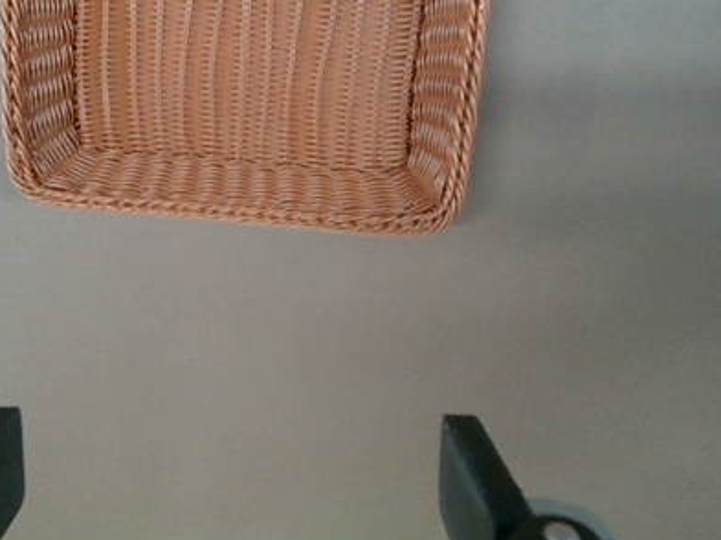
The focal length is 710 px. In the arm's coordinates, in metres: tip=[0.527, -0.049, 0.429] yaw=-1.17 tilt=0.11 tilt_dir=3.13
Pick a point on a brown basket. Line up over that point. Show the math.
Brown basket: pixel (237, 46)
Where the gripper would land: (288, 159)
Error right in the image ≈ -0.038 m
Error up in the image ≈ 0.091 m
Image right, in the arm's axes = (cos(yaw), sin(yaw)) = (cos(-1.17), sin(-1.17)) = (0.390, -0.921)
Image up, in the arm's axes = (-sin(yaw), cos(yaw)) = (0.921, 0.390)
Move = error right × image right + error up × image up = -0.038 × (0.390, -0.921) + 0.091 × (0.921, 0.390) = (0.069, 0.070) m
Goal = tip + move = (0.527, -0.049) + (0.069, 0.070) = (0.596, 0.021) m
Length of the move = √(0.069² + 0.070²) = 0.098 m
Lined up before the move (within 0.02 m)? 0.098 ≥ 0.02, so no
